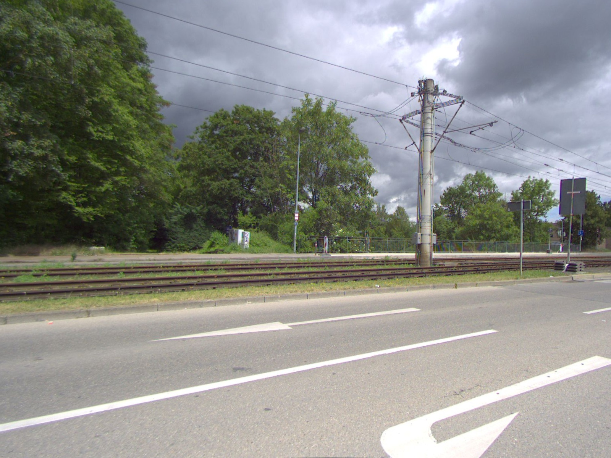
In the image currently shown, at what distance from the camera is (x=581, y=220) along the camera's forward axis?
187 ft

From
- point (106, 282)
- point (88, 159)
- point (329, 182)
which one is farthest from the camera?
point (329, 182)

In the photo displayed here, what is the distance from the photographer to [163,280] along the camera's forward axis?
32.7 feet

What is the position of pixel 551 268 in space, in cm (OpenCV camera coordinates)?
(1048, 160, 1533)

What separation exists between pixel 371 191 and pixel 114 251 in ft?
67.8

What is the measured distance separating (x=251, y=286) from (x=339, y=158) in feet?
74.8

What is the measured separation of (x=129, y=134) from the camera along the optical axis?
21.5 meters

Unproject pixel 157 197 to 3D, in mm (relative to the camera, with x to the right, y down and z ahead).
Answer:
(-12100, -2501, 31793)

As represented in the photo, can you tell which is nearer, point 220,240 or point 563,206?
point 563,206

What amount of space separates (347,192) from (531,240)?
27.1 meters

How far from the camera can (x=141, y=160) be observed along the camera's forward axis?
2483 cm

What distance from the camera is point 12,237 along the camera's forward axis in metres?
19.6

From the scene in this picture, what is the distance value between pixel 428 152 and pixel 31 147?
17.5 m

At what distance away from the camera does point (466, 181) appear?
55.0 meters

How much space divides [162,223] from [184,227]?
6.05ft

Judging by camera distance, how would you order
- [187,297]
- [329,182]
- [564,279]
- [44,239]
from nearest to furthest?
[187,297] → [564,279] → [44,239] → [329,182]

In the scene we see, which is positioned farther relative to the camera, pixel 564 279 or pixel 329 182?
pixel 329 182

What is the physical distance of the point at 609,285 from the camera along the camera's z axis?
1142cm

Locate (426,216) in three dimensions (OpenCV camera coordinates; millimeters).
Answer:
(5713, -583, 17339)

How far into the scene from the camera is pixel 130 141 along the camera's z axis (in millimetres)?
20720

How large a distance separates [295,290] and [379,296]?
1.98 metres

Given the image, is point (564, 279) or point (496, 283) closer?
point (496, 283)

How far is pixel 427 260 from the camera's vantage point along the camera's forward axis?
57.1 ft
